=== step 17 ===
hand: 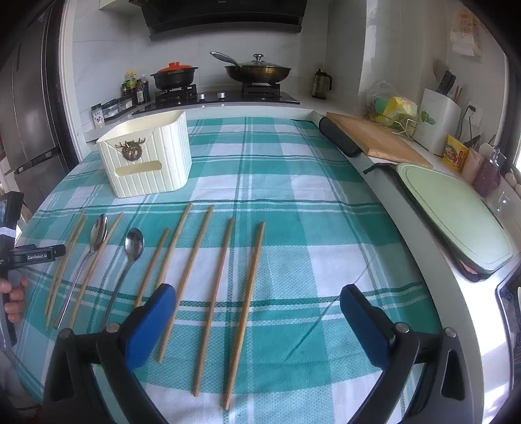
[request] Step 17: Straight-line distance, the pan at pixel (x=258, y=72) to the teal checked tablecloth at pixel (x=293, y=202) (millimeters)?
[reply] It's about 731 mm.
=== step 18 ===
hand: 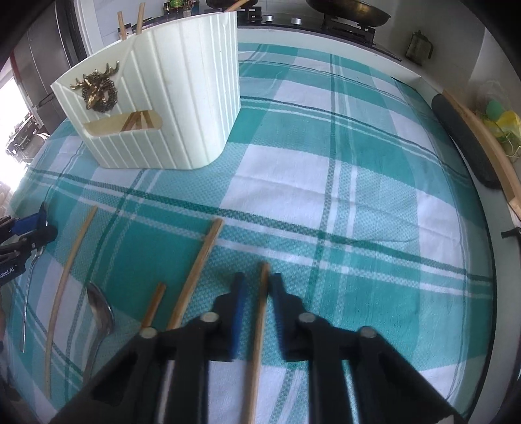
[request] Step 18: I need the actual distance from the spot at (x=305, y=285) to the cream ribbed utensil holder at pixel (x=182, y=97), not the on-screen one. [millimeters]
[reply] Straight line: 148 mm.
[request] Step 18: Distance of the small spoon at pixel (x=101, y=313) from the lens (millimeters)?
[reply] Roughly 94 mm.
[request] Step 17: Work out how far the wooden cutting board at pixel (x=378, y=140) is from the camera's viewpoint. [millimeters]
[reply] It's 393 mm away.
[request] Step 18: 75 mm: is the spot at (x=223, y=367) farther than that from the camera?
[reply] Yep.
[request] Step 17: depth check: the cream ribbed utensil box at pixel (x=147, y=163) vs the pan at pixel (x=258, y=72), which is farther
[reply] The pan is further.
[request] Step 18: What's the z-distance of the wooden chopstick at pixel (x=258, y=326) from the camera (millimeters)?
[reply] Roughly 114 mm from the viewpoint.
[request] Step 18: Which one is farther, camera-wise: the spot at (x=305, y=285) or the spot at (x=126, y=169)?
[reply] That's the spot at (x=126, y=169).
